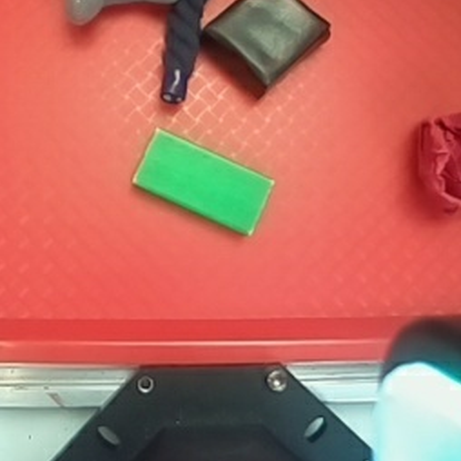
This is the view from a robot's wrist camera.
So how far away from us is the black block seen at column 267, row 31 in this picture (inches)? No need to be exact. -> Estimated at 11 in.
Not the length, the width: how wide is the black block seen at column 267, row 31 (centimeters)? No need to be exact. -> My estimate is 4 cm.
